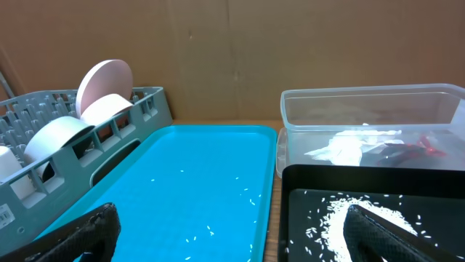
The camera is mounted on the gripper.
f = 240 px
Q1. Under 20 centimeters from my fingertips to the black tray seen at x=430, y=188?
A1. No.

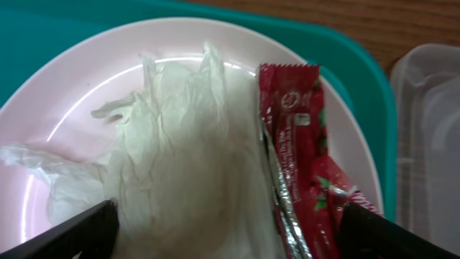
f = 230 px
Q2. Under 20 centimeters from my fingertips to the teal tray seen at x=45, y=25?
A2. Yes.

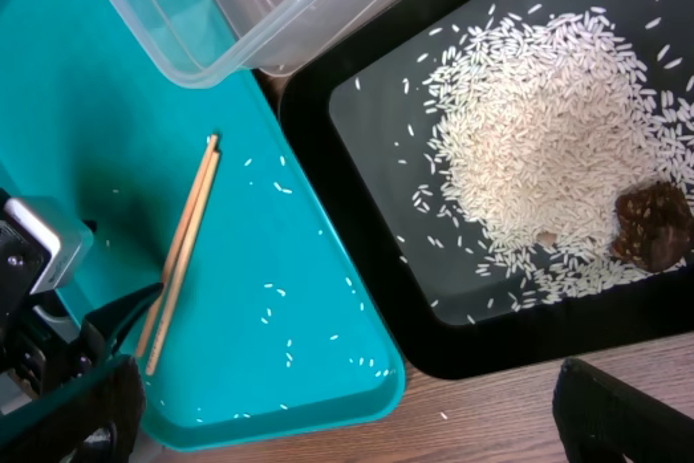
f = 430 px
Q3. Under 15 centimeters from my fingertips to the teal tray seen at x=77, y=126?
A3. No.

